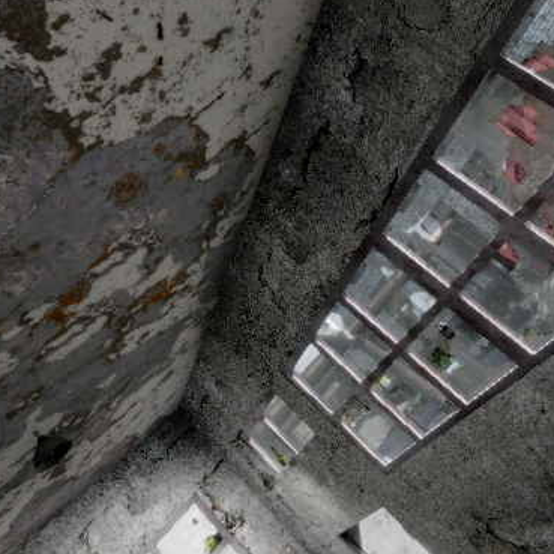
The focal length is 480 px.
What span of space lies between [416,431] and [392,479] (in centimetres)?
140

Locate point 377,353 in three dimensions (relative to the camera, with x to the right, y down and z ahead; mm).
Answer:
(3263, 2347, 15861)

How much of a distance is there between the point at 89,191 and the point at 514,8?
4150 millimetres

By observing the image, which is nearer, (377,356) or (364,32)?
(364,32)

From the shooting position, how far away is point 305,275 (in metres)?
7.48

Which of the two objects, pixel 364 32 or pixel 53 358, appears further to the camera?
pixel 53 358

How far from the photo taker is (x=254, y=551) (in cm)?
1228

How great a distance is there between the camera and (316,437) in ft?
32.0

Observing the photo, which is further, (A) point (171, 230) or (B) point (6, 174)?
(A) point (171, 230)

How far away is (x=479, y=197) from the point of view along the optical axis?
16.5 feet

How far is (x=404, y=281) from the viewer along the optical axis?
2022cm

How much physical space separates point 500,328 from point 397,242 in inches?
62.1

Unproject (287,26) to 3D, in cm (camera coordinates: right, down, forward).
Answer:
(11, -268, 478)

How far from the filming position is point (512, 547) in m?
7.57

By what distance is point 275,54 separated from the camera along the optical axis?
5.00 m

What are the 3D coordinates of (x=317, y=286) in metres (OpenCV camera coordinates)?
(0.63, 0.09, 7.43)

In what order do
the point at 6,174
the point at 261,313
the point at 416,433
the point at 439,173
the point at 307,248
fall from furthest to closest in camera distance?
the point at 261,313 > the point at 416,433 > the point at 307,248 > the point at 439,173 > the point at 6,174

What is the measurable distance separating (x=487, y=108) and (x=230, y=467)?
11201mm

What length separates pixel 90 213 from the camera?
182 inches

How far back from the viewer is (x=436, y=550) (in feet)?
29.3

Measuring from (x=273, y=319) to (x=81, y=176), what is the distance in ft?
16.4

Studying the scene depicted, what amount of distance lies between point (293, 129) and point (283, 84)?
699 millimetres

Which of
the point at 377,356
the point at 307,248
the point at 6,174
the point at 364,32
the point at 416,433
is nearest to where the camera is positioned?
the point at 6,174
